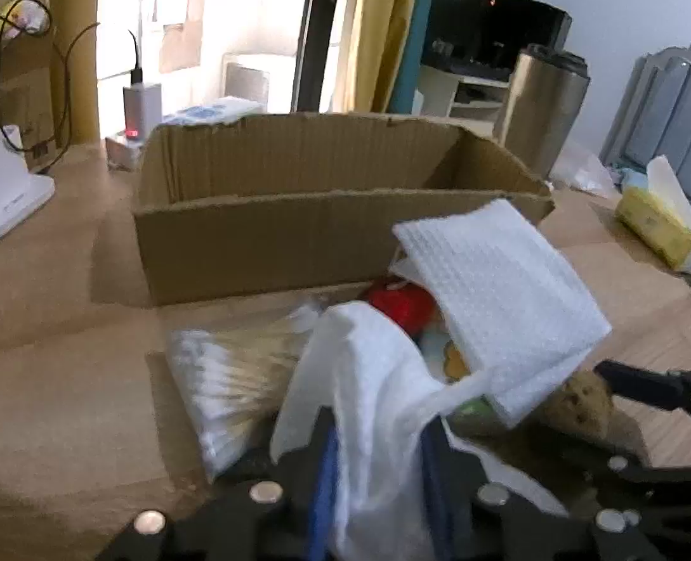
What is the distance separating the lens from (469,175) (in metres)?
0.324

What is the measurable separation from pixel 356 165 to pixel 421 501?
0.271 meters

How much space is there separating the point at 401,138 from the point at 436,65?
1117 mm

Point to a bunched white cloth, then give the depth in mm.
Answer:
(380, 420), 107 mm

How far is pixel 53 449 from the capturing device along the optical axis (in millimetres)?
131

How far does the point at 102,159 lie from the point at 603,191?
62.4cm

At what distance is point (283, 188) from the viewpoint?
12.05 inches

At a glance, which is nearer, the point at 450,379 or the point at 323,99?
the point at 450,379

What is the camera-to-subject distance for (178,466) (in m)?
0.140

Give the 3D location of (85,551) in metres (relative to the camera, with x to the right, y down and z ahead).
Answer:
(-0.109, 0.103, 0.101)

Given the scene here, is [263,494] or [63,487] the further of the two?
[63,487]

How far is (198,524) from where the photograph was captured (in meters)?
0.068

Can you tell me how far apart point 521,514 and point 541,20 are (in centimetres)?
199.9

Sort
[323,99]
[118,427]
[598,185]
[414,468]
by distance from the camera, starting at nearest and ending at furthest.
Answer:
[414,468]
[118,427]
[598,185]
[323,99]

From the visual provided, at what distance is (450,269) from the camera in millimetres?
169

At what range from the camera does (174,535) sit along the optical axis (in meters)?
0.063

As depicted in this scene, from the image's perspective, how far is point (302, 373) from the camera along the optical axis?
0.408ft

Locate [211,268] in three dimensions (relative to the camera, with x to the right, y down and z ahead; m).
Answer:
(-0.071, -0.008, 0.200)
